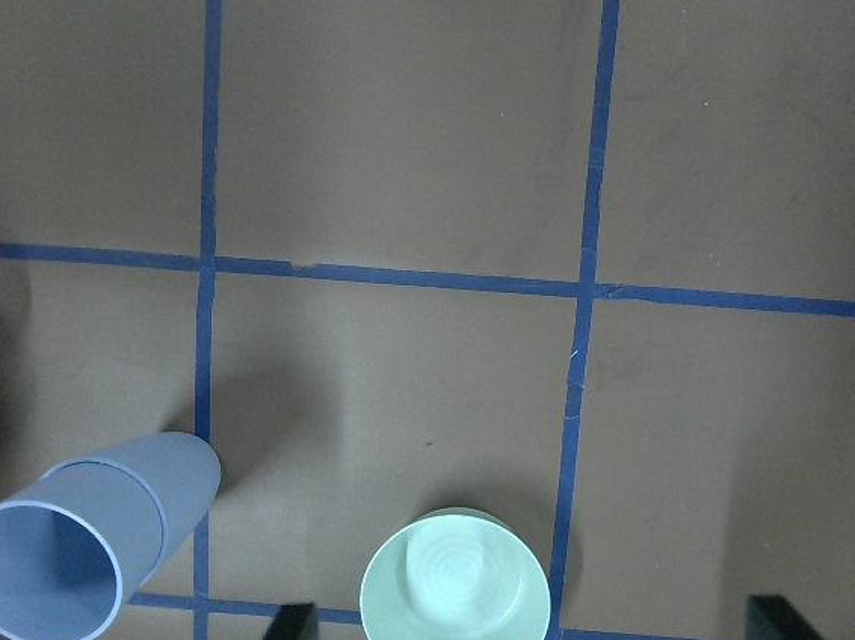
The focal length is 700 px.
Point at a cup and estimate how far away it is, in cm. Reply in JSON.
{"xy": [61, 589], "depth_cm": 36.3}
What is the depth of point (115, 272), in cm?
45.3
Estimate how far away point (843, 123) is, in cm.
42.5
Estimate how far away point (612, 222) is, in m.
0.44
